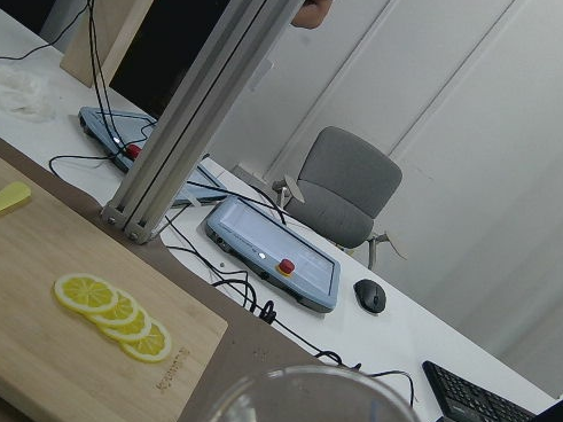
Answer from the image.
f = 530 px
For this image, determine the depth of the surface at 320,154.
212 cm
What's the distance from my viewpoint to the surface at 411,226?
263 cm
please estimate depth for the surface at 483,411
107 cm
Distance of the surface at 342,170 from the lens?
217 cm
Has the surface at 534,178 got more than 380 cm of space between it and the camera?
no
closer one? the surface at 20,33 / the surface at 368,38
the surface at 20,33
what is distance between the surface at 534,178 and the surface at 368,38
99 cm
